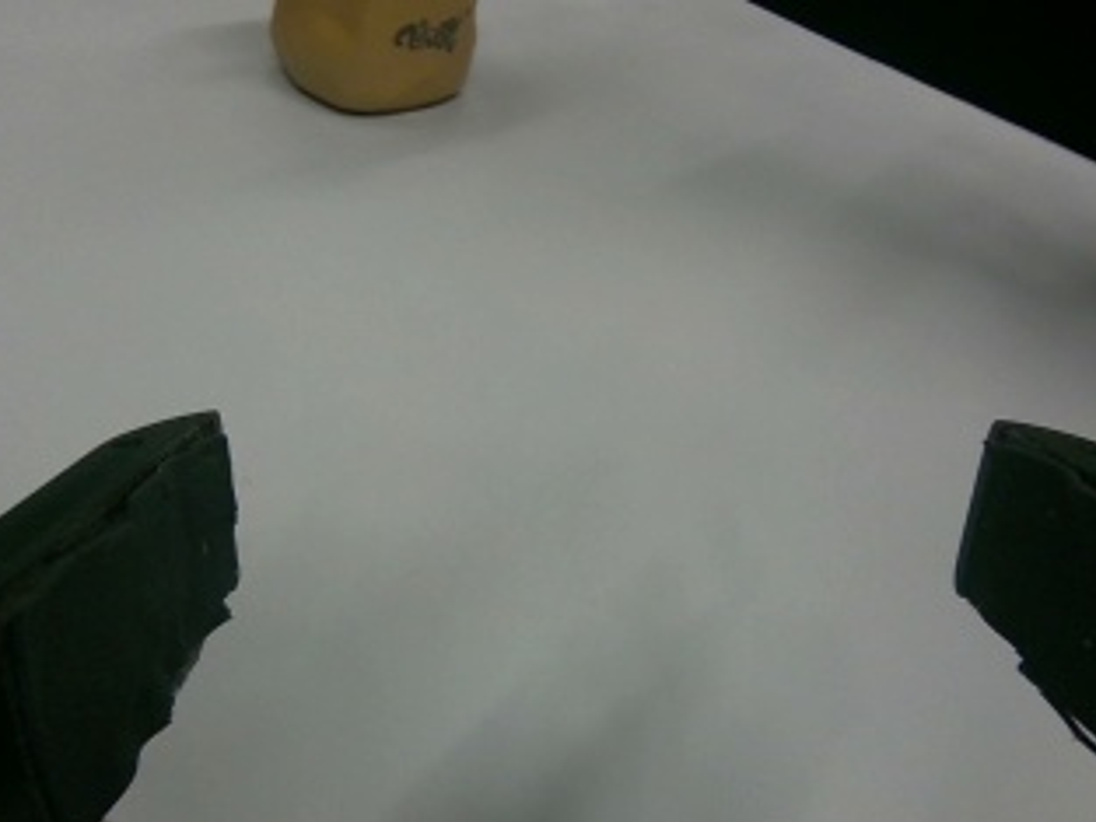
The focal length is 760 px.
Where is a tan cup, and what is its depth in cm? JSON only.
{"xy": [372, 54], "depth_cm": 29.1}
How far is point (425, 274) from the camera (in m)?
0.247
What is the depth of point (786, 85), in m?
0.442
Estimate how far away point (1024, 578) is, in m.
0.080
